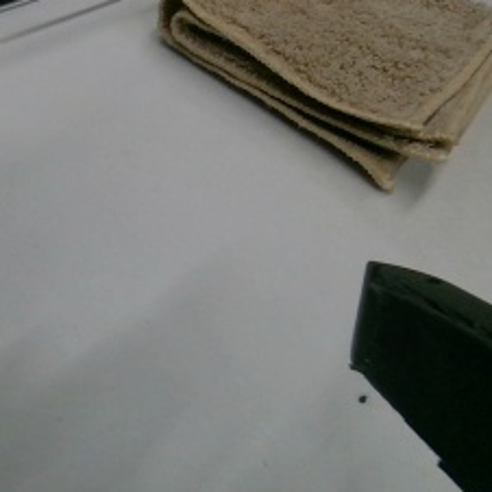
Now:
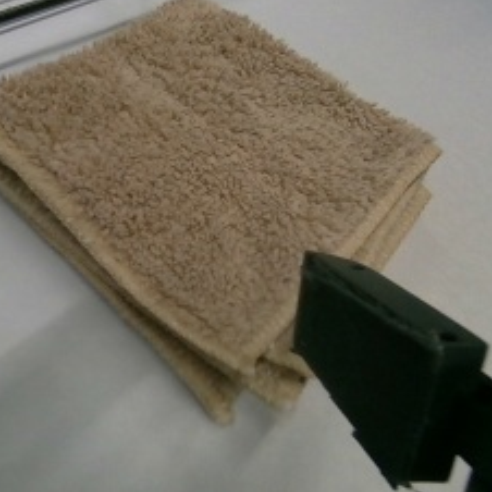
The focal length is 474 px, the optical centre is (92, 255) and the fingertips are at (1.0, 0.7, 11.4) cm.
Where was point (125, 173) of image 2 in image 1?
[292, 29]
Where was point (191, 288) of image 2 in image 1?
[355, 96]
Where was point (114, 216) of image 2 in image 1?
[293, 51]
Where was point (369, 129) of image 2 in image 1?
[456, 12]
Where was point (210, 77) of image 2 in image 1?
out of view
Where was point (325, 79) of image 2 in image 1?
out of view
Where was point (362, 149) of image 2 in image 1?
[454, 23]
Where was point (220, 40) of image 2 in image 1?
out of view
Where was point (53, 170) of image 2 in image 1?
[242, 25]
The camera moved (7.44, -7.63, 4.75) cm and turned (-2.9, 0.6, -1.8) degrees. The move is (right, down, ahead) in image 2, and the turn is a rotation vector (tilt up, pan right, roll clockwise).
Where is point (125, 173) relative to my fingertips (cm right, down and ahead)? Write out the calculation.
Match in image 1: (292, 29)
Lens distortion: small
Without the rotation = (292, 29) rotated by (2.9, -0.6, 1.8) degrees = (299, 6)
Parallax in x = 299 − 125 = 174 px
Pixels from centre = 299 − 92 = 207 px
Depth = (focal length × move right − pixels from centre × move ahead) / parallax = (474 × 7.44 − 207 × 4.75) / 174 = (3526.56 − 983.25) / 174 = 2543.31 / 174 = 14.6 cm
Right of the camera = (x − centre x) × depth / focal length = (125 − 92) × 14.6 / 474 = 1.0 cm
Down from the camera = (y − centre y) × depth / focal length = (173 − 255) × 14.6 / 474 = -2.5 cm
From the fingertips = (right, down, depth) − fingertips = (1.0, -2.5, 14.6) − (1.0, 0.7, 11.4) = (0.0, -3.2, 3.2) cm
Between the fingers? no
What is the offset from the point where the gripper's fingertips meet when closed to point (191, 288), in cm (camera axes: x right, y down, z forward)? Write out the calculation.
Match in image 1: (355, 96)
Lens distortion: small
Without the rotation = (355, 96) rotated by (2.9, -0.6, 1.8) degrees = (359, 78)
Parallax in y = 78 − 288 = -210 px
Pixels from centre = 78 − 255 = -177 px
Depth = (focal length × move down − pixels from centre × move ahead) / parallax = (474 × (-7.63) − (-177) × 4.75) / (-210) = (-3616.62 − (-840.75)) / (-210) = -2775.87 / (-210) = 13.2 cm
Right of the camera = (x − centre x) × depth / focal length = (191 − 92) × 13.2 / 474 = 2.8 cm
Down from the camera = (y − centre y) × depth / focal length = (288 − 255) × 13.2 / 474 = 0.9 cm
From the fingertips = (right, down, depth) − fingertips = (2.8, 0.9, 13.2) − (1.0, 0.7, 11.4) = (1.8, 0.2, 1.8) cm
Between the fingers? no
